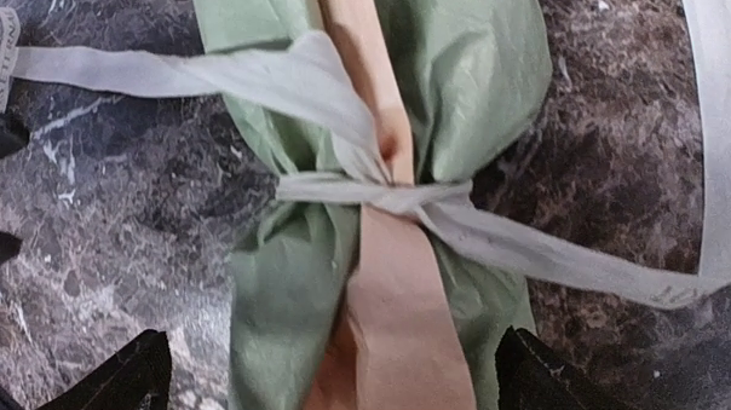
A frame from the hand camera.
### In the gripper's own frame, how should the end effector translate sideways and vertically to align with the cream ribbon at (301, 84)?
0.7 centimeters left, then 6.2 centimeters up

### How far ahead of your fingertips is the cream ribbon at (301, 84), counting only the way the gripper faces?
2.2 centimeters

